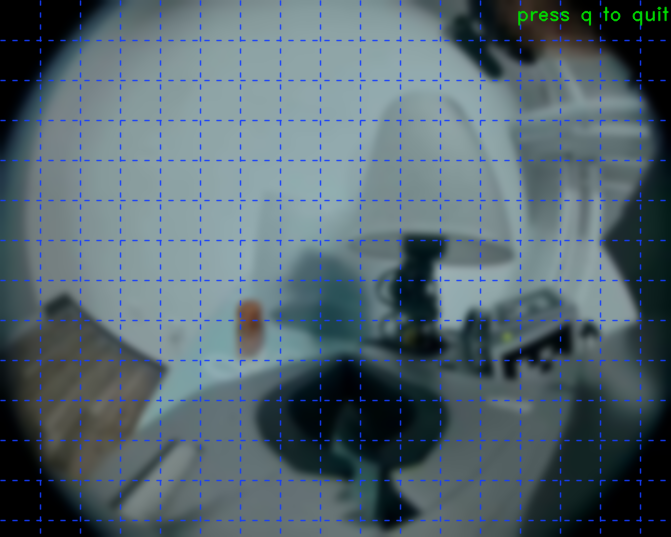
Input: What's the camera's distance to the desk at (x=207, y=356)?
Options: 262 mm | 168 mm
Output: 168 mm
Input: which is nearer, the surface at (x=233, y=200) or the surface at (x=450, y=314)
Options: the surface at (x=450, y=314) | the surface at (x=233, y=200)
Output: the surface at (x=233, y=200)
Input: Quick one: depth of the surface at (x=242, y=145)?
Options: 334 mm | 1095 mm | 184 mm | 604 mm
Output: 334 mm
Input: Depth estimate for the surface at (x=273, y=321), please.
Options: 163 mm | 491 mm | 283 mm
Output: 283 mm
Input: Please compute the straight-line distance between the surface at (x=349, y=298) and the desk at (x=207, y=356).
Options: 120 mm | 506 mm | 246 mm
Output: 246 mm
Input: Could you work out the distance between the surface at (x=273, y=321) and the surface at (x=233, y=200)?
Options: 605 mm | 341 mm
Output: 341 mm
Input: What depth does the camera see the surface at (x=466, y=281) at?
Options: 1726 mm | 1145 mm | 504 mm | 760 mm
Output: 504 mm
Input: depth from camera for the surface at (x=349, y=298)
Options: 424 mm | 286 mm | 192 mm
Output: 286 mm
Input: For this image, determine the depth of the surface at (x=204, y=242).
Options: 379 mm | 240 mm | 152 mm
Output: 379 mm
